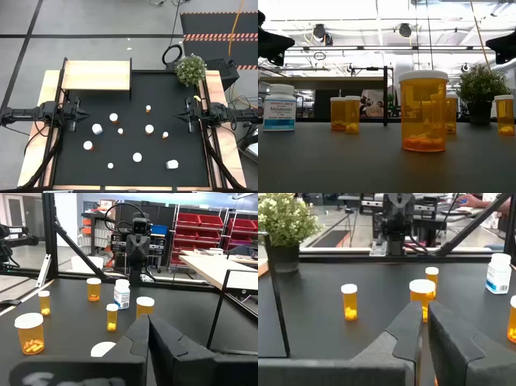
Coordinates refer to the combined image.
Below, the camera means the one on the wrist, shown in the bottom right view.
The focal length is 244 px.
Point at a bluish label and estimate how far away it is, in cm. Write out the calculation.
Pixel: (499, 275)
Endpoints: (495, 293), (499, 267)
Span in pixels = √((499 - 495)² + (293 - 267)²) = 26 px
Real span ≈ 6.1 cm
Distance from the camera = focal length · real span / span in pixels = 244 · 6.1 / 26 = 57.2 cm
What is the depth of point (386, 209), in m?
0.557
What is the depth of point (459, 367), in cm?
6.4
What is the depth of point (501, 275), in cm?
53.1
